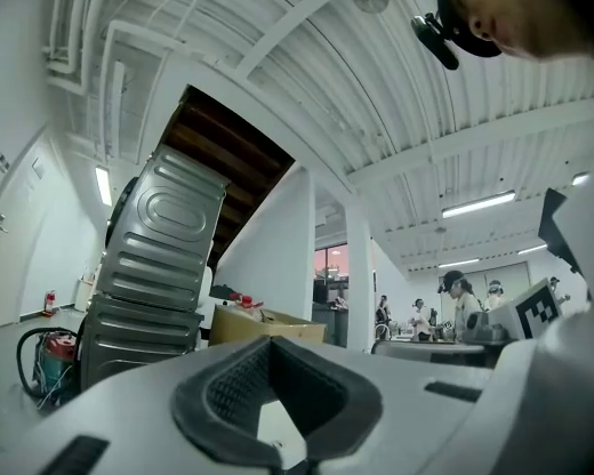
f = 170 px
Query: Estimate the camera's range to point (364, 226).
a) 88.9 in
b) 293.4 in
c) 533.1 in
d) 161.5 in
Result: a
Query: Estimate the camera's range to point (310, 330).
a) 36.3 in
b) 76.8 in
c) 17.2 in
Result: a
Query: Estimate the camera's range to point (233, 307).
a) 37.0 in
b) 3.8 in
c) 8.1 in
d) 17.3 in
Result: a
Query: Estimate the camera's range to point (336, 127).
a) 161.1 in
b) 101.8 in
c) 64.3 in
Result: c
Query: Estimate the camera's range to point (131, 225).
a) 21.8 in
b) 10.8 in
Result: a
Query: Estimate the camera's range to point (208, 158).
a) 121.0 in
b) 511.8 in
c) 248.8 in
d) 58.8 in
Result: d
